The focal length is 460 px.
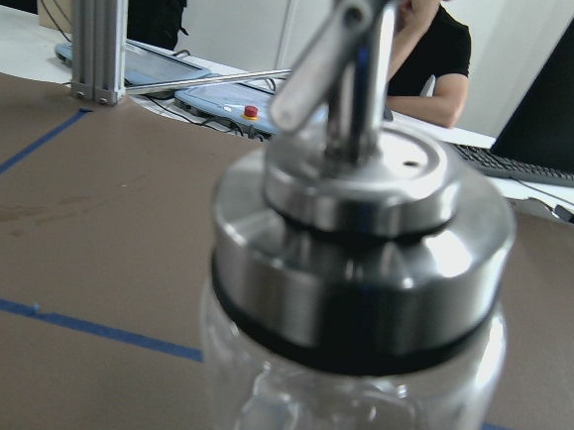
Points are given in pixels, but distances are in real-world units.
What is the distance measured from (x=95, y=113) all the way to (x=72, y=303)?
1.174 ft

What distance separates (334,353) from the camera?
8.88 inches

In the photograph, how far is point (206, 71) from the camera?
3.644 feet

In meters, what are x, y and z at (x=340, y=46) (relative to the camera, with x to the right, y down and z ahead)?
(0.022, -0.071, 0.192)

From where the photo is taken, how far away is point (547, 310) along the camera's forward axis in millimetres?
495

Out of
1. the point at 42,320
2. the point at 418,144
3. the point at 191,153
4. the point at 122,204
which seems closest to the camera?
the point at 418,144

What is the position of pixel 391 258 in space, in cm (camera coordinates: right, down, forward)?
(5.2, 2.2, 22.9)

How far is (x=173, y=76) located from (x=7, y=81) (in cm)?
43.1

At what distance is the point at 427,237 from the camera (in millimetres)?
244

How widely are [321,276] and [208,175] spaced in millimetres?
369

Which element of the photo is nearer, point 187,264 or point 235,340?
point 235,340

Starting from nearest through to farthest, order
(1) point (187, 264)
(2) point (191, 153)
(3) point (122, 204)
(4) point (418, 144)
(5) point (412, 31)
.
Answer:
(4) point (418, 144) < (1) point (187, 264) < (3) point (122, 204) < (2) point (191, 153) < (5) point (412, 31)

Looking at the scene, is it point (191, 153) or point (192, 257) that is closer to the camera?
point (192, 257)

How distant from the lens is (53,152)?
1.708 ft

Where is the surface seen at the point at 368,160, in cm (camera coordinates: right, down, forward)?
(4.3, -2.9, 24.1)

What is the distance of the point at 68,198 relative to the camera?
0.456 m

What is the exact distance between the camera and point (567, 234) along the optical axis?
67.0cm

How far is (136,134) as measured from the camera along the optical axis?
607 millimetres

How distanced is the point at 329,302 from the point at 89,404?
0.176 metres

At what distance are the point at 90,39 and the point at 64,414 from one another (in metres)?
0.491

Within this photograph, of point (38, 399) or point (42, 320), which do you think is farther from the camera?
point (42, 320)

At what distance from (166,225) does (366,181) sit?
0.280m

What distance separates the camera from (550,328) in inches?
18.46
